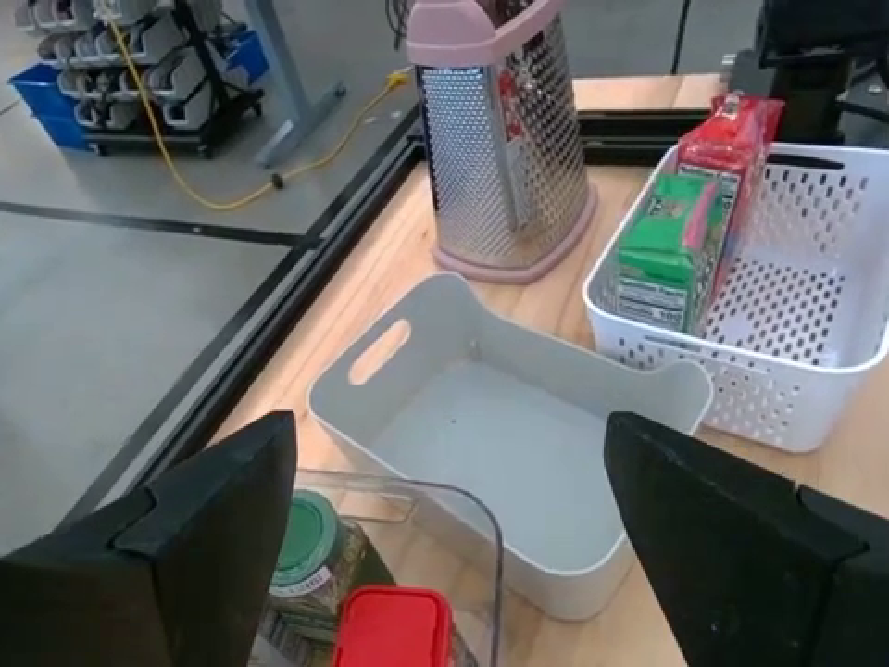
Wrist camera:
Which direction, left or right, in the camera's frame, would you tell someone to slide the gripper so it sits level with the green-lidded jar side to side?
left
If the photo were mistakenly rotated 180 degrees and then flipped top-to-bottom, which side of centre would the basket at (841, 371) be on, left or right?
left
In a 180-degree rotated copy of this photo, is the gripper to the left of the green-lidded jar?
yes
